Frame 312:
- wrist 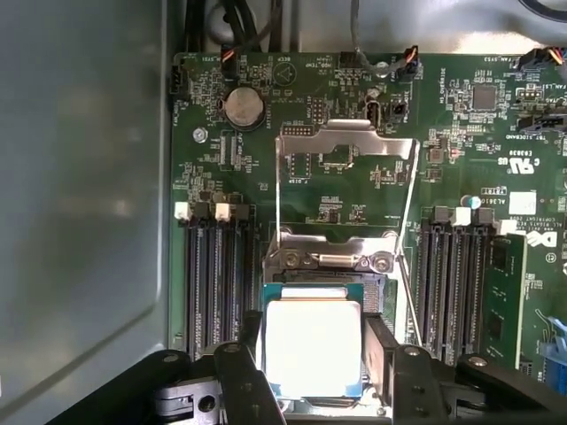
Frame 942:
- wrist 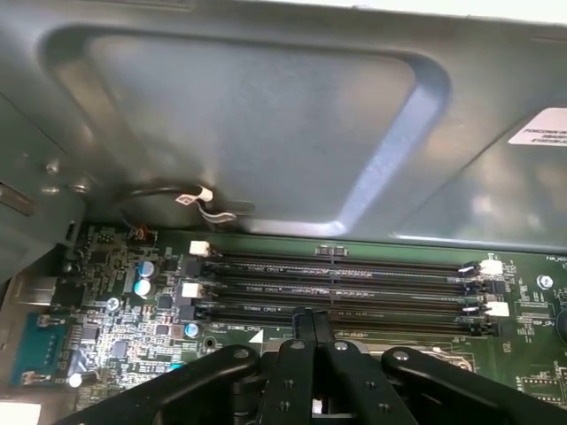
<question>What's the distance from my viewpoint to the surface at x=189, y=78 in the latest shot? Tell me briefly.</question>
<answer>0.085 m from the camera.</answer>
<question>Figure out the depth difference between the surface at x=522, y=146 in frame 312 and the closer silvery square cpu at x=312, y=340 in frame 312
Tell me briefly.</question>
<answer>Approximately 0.026 m.</answer>
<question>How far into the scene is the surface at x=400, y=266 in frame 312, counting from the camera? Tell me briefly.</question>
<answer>Estimated at 0.181 m.</answer>
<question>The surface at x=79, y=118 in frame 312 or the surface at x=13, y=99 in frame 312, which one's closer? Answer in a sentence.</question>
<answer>The surface at x=13, y=99 in frame 312 is nearer.</answer>
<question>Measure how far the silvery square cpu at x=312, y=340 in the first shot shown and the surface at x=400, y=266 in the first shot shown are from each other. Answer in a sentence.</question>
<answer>It comes to 0.063 m.</answer>
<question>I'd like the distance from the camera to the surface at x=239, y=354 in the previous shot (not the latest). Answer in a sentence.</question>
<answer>I'd estimate 0.107 m.</answer>
